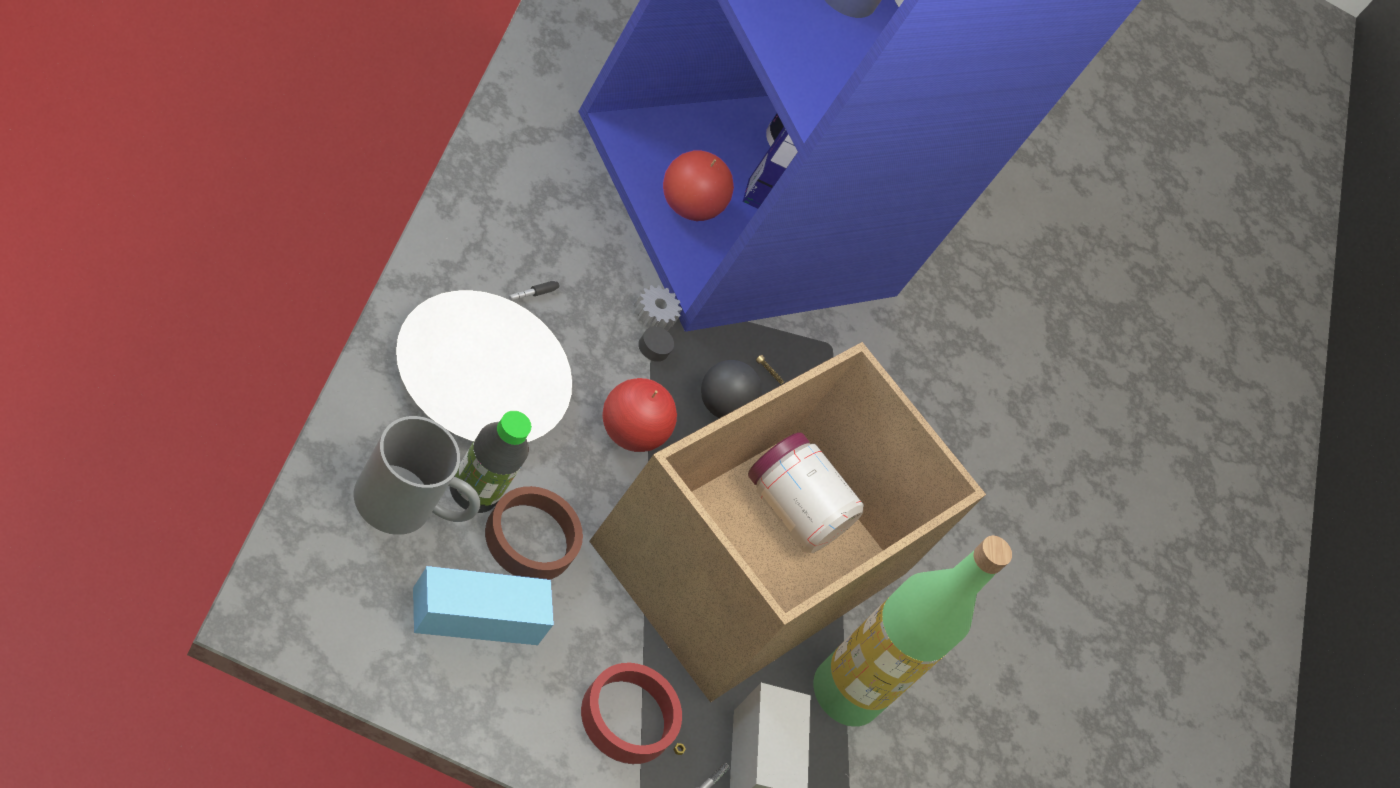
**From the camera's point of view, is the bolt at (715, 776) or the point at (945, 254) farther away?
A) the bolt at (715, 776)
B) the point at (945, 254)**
B) the point at (945, 254)

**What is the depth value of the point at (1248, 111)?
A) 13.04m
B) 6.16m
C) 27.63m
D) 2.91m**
D) 2.91m

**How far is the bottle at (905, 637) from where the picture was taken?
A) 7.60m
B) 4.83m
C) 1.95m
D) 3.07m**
C) 1.95m

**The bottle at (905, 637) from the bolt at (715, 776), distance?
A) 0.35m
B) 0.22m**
B) 0.22m

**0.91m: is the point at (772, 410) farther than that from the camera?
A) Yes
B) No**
A) Yes

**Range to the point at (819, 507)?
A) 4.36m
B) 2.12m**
B) 2.12m

